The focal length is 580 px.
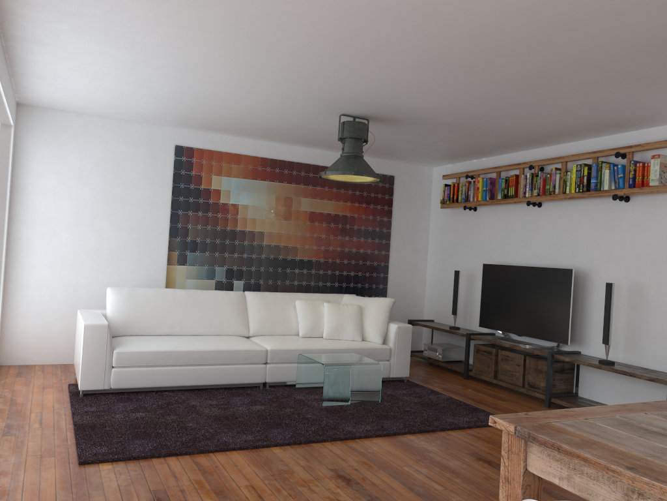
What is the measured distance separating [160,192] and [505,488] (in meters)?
5.03

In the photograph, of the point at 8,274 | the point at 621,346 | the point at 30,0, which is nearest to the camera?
the point at 30,0

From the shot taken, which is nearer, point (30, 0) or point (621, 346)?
point (30, 0)

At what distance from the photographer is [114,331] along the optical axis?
5.11 meters

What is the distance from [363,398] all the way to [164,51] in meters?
3.09

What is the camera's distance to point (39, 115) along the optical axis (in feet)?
18.4

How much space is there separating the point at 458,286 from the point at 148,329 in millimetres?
3460

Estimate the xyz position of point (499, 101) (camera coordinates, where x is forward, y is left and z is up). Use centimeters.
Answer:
(441, -127, 114)

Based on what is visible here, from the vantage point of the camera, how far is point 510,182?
6.15 meters

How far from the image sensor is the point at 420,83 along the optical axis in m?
4.09

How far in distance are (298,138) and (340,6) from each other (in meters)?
3.44

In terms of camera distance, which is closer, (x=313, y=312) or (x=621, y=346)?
(x=621, y=346)

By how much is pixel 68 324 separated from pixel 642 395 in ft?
17.5

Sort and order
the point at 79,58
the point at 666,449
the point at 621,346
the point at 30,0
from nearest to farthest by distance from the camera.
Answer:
the point at 666,449 → the point at 30,0 → the point at 79,58 → the point at 621,346

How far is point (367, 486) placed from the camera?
3.17 m

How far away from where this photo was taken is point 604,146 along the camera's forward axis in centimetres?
531

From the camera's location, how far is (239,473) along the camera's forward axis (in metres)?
3.23

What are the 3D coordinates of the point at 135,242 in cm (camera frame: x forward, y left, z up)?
(603, 207, 8)

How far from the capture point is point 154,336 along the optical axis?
5.22 meters

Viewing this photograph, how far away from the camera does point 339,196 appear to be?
7.07 m

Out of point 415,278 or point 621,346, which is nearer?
point 621,346

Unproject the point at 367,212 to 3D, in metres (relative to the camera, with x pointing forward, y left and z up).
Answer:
(7.25, -0.43, 0.47)

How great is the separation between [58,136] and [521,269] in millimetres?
4815
